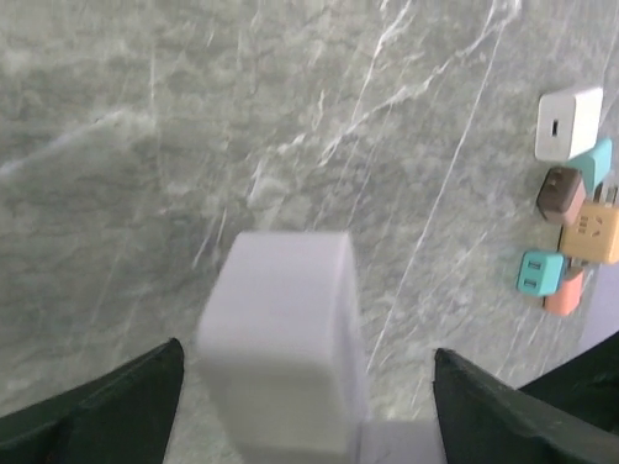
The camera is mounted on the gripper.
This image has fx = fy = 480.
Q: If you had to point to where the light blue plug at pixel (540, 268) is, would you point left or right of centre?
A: right
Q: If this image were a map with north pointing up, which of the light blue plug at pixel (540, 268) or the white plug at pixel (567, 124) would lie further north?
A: the white plug
